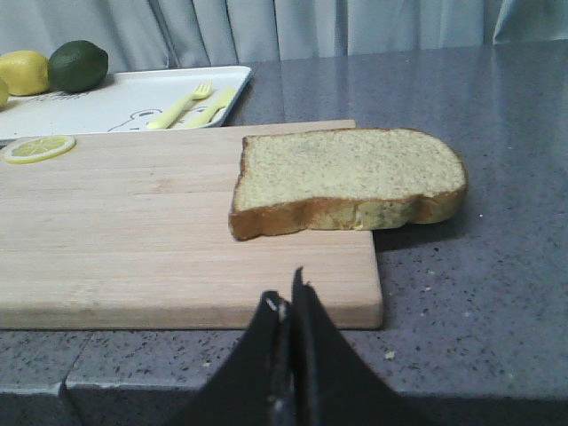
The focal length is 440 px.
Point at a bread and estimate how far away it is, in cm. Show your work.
Pixel: (346, 182)
Endpoints: (234, 189), (464, 170)
Apparent size = √((464 − 234)² + (189 − 170)²) = 231 px
Real size ≈ 14.1 cm
Distance from the camera = focal length × real size / apparent size = 440 × 14.1 / 231 = 26.9 cm
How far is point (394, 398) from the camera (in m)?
0.067
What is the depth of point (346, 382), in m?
0.071
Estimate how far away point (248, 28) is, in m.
0.715
